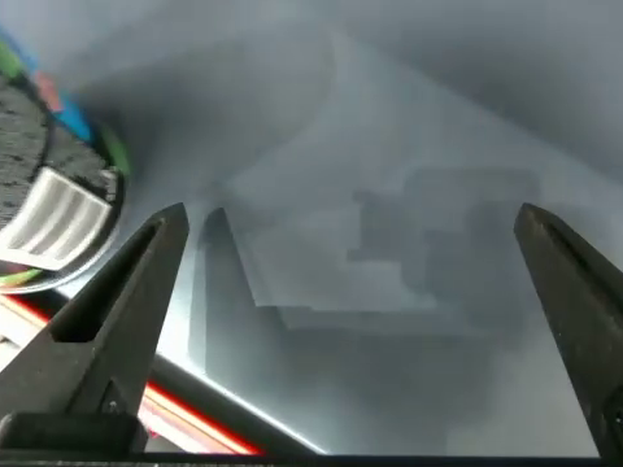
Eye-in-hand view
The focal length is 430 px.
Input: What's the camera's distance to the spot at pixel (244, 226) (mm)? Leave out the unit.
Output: 151
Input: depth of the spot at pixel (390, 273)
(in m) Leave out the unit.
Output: 0.150
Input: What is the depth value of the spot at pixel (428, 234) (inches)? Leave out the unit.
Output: 6.0
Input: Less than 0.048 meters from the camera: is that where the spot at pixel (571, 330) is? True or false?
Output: false
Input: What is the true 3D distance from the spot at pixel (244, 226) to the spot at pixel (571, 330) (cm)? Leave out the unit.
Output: 10.2
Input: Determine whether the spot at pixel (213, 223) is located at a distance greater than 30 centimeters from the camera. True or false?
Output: false
